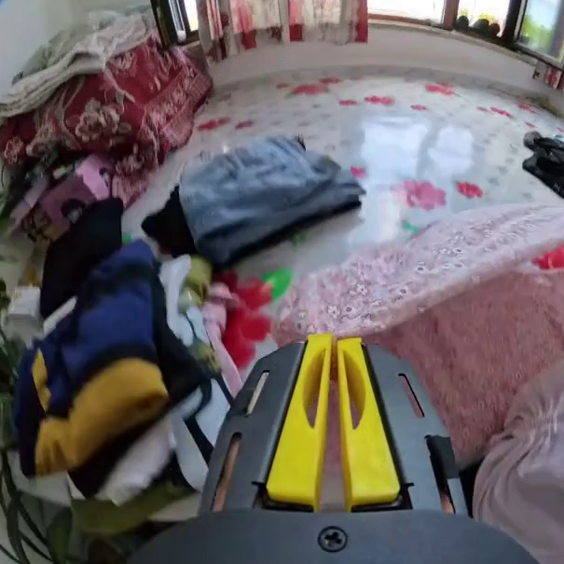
Work out which of the surface at column 451, row 543 and the surface at column 227, row 202 is closer to the camera.
A) the surface at column 451, row 543
B) the surface at column 227, row 202
A)
Which is the closer of the two, the surface at column 283, row 228 or the surface at column 327, row 103?
A) the surface at column 283, row 228
B) the surface at column 327, row 103
A)
Which is nearer to us in this shot, the surface at column 311, row 231 or the surface at column 262, row 410?
A) the surface at column 311, row 231
B) the surface at column 262, row 410
B)
Estimate how far from the lens the surface at column 273, row 140 is.
A) 0.512 m
B) 0.236 m
A)
how far is it the surface at column 451, row 543 to the surface at column 327, row 103
A) 0.138 m
B) 0.279 m
C) 1.136 m
D) 0.563 m
C)
The surface at column 311, row 231 and the surface at column 262, row 410: distance?
A) 0.131 m
B) 0.420 m
C) 0.234 m
D) 0.073 m
B)
What is the direct line distance between the surface at column 227, row 202 and the surface at column 273, row 140?
A) 0.784 m
B) 0.209 m
C) 1.518 m
D) 0.404 m
B)
